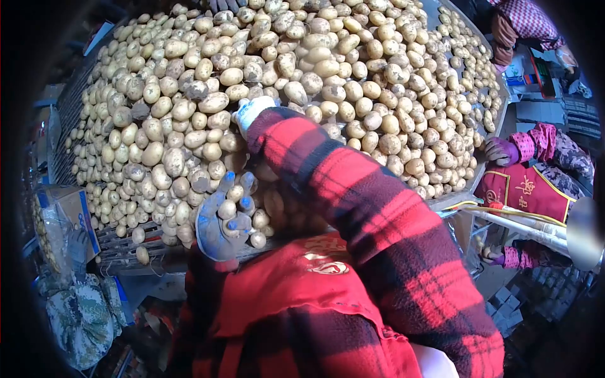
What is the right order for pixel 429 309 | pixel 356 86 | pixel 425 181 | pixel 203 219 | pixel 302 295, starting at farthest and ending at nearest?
pixel 425 181, pixel 356 86, pixel 203 219, pixel 302 295, pixel 429 309

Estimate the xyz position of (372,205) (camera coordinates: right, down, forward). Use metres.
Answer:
(0.059, 0.006, 0.187)

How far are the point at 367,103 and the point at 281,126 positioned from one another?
0.258 metres

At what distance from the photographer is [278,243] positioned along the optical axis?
473mm

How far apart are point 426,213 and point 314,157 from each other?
0.462 ft

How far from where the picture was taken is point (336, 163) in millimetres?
211

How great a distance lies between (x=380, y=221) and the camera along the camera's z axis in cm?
18.2

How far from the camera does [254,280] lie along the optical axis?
0.783ft

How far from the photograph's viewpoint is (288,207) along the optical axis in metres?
0.439

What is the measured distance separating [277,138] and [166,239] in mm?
454

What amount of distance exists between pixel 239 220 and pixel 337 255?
15.6 cm

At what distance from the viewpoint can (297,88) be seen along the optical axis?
1.212 feet

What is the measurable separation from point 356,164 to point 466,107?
0.543 m

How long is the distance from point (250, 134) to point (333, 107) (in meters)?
0.229

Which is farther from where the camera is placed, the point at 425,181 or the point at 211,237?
the point at 425,181

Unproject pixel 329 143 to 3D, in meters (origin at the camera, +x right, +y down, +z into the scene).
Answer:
(0.021, -0.071, 0.235)

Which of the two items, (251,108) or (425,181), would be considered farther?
(425,181)

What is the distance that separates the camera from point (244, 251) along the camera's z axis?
0.449 meters

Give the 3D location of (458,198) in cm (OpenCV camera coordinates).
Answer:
(47.0, -0.6, 50.0)

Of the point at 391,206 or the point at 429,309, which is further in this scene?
the point at 391,206

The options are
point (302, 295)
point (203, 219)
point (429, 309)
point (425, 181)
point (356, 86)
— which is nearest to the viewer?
point (429, 309)

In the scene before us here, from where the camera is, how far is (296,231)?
47.3 cm

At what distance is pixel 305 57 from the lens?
35.9 cm
